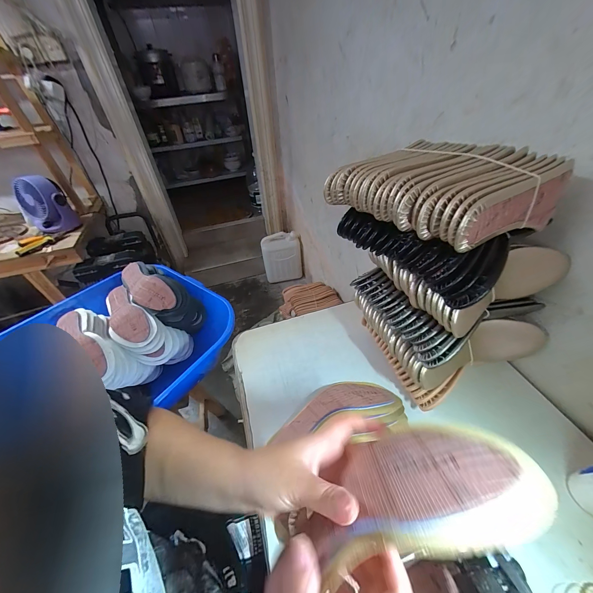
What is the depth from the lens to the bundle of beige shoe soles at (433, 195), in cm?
32.5
